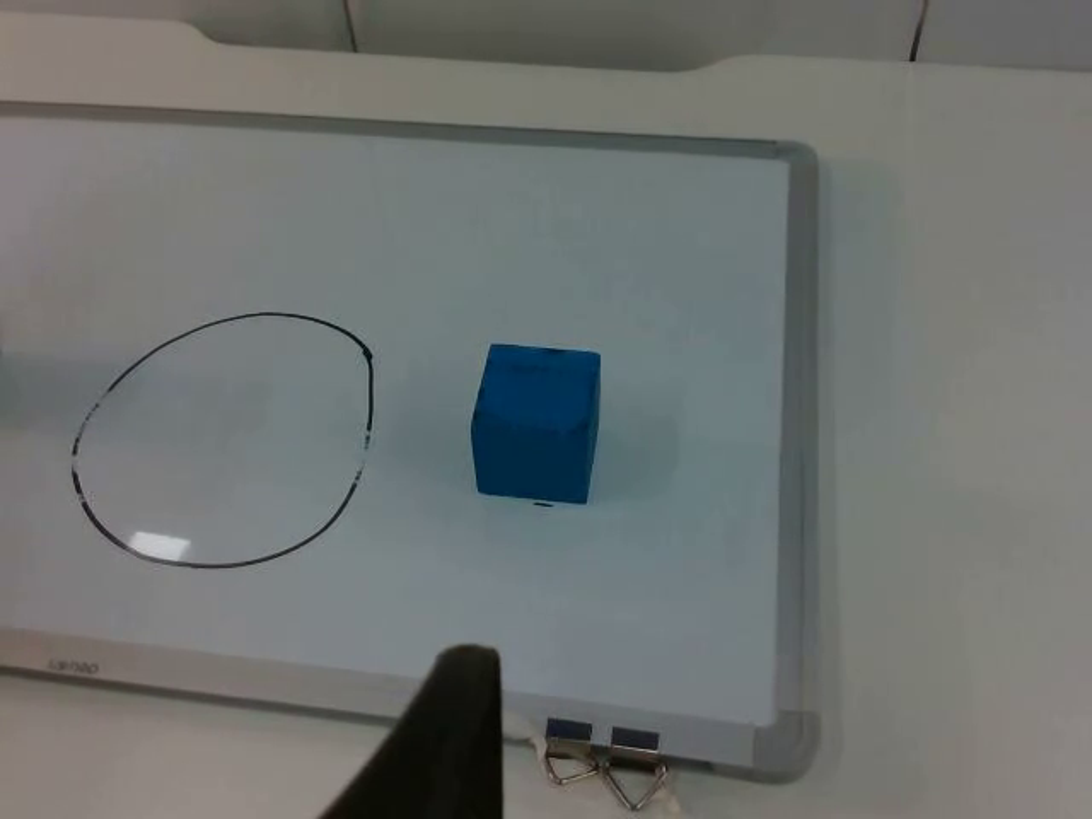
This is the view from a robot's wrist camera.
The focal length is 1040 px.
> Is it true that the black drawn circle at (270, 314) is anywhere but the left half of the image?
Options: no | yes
no
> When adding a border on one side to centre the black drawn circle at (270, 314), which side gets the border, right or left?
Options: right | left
left
